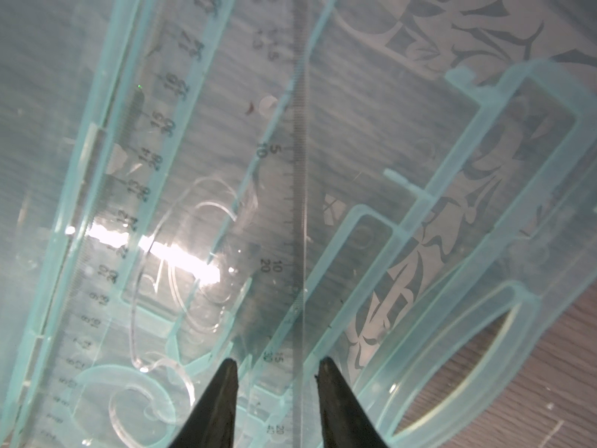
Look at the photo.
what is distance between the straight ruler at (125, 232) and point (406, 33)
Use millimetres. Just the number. 106
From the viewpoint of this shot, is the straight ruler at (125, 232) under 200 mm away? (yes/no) Yes.
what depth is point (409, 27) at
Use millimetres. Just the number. 73
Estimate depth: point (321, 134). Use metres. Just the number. 0.079
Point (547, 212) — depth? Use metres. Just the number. 0.088
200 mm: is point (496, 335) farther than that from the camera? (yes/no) No.
